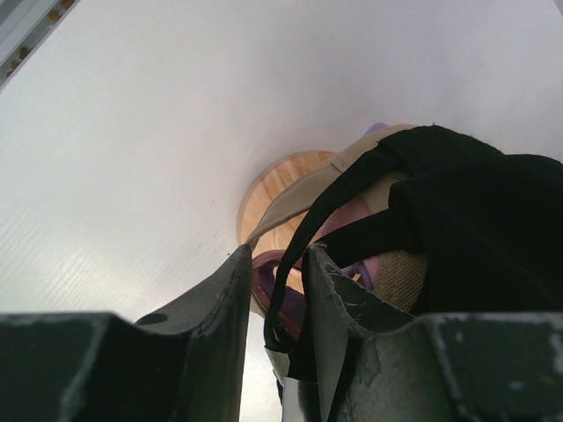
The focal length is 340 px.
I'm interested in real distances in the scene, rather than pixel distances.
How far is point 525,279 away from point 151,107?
0.288 m

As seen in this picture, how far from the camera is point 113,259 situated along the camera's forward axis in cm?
31.0

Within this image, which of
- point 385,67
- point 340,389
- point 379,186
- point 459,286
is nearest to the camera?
point 340,389

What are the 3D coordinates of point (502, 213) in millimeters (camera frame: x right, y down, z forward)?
(81, 1, 126)

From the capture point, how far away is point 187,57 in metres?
0.293

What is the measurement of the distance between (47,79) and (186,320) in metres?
0.290

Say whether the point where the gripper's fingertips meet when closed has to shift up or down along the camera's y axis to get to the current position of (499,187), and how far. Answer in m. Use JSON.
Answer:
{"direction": "up", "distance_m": 0.028}

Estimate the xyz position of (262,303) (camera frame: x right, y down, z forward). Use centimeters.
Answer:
(-0.9, 3.9, 14.5)

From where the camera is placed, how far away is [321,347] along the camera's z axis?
0.098 m

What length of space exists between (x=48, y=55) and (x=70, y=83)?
24 millimetres

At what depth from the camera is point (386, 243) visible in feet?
0.444

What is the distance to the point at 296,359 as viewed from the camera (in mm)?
133

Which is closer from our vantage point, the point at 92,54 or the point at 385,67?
the point at 92,54

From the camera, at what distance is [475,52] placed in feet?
1.200

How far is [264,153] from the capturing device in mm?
327

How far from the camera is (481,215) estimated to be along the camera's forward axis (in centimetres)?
12.7

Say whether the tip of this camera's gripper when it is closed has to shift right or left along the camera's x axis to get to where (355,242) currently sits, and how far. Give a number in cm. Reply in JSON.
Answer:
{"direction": "right", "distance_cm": 3.2}

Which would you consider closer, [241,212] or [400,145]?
[400,145]

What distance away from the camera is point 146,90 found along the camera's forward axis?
0.952ft

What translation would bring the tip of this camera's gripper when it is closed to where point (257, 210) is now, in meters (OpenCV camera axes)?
(-0.024, -0.020, 0.186)

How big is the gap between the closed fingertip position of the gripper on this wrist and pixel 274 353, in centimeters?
4.1

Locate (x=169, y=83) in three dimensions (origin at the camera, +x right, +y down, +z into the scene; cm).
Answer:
(-9.9, -11.1, 29.4)

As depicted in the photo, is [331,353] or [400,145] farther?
[400,145]

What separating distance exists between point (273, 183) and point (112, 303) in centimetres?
18.8

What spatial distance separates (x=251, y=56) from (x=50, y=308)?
289 mm

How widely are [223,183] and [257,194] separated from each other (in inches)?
1.36

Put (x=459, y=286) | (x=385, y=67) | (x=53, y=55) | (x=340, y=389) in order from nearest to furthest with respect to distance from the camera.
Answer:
(x=340, y=389), (x=459, y=286), (x=53, y=55), (x=385, y=67)
